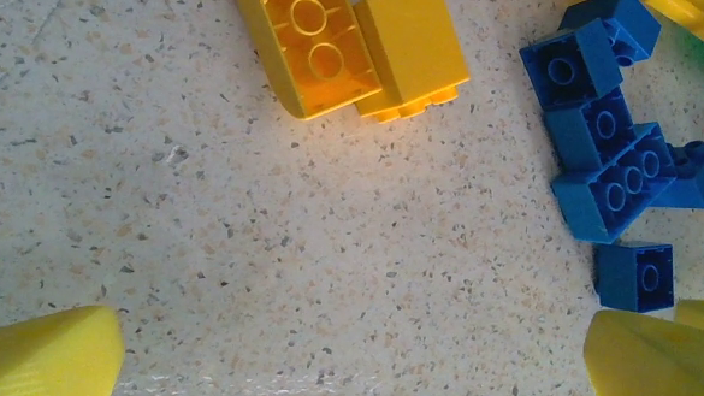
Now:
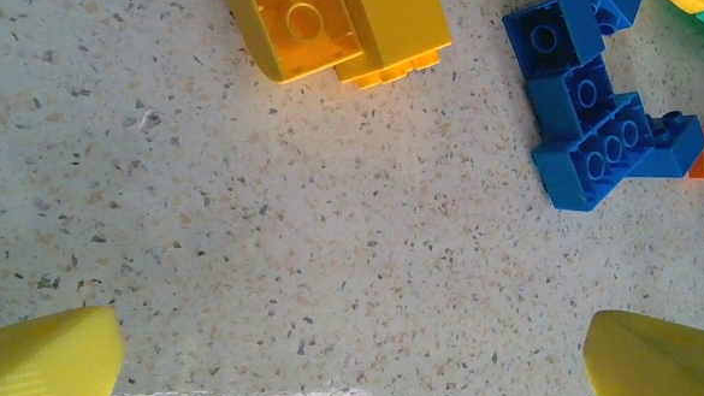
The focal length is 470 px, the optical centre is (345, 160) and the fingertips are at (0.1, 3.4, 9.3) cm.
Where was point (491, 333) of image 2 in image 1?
[511, 365]
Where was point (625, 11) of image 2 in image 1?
[643, 43]
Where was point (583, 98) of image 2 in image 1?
[601, 129]
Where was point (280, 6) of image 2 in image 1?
[303, 46]
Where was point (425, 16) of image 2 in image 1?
[442, 51]
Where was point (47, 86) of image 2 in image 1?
[83, 123]
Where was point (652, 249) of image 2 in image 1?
[678, 280]
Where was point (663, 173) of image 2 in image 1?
[686, 204]
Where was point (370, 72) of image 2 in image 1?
[389, 108]
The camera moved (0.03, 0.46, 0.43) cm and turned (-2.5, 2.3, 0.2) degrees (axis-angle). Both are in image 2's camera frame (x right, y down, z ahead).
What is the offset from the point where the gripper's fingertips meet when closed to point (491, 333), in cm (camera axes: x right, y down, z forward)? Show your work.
Same point in image 1: (511, 365)
Lens distortion: small
Corrected for the turn = (511, 365) rotated by (2.5, -2.3, -0.2) degrees = (488, 338)
Shift in y = 338 − 333 = 5 px, too small to triangulate
Estimated depth ≈ 21.7 cm
Right of the camera = (x − centre x) × depth ÷ focal length = (491 − 345) × 21.7 ÷ 470 = 6.7 cm
Down from the camera = (y − centre y) × depth ÷ focal length = (333 − 160) × 21.7 ÷ 470 = 8.0 cm
From the fingertips = (right, down, depth) − fingertips = (6.7, 8.0, 21.7) − (0.1, 3.4, 9.3) = (6.6, 4.6, 12.4) cm
Between the fingers? no
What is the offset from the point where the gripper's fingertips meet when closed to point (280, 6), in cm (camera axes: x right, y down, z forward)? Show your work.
Same point in image 1: (303, 46)
Lens distortion: small
Corrected for the turn = (303, 46) rotated by (2.5, -2.3, -0.2) degrees = (283, 24)
Shift in y = 24 − 6 = 18 px
Pixels from centre = 24 − 160 = -136 px
Depth = (focal length × move down − pixels from centre × move ahead) ÷ shift = (470 × 0.46 − (-136) × 0.43) ÷ 18 = (216.2 − (-58.48)) ÷ 18 = 274.68 ÷ 18 = 15.3 cm
Right of the camera = (x − centre x) × depth ÷ focal length = (280 − 345) × 15.3 ÷ 470 = -2.1 cm
Down from the camera = (y − centre y) × depth ÷ focal length = (6 − 160) × 15.3 ÷ 470 = -5.0 cm
From the fingertips = (right, down, depth) − fingertips = (-2.1, -5.0, 15.3) − (0.1, 3.4, 9.3) = (-2.2, -8.4, 6.0) cm
Between the fingers? no
